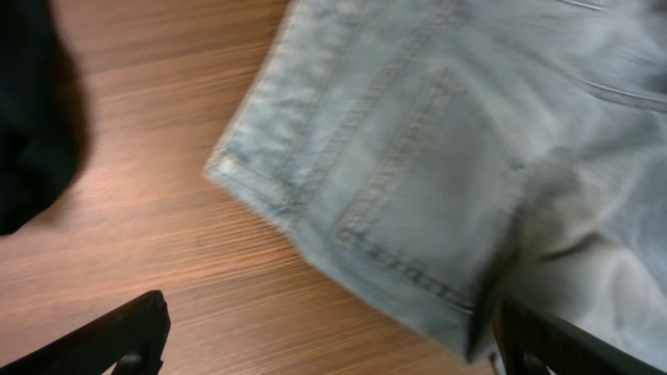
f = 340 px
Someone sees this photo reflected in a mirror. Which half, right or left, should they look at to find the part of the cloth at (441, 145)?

Left

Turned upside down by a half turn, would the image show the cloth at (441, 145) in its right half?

No

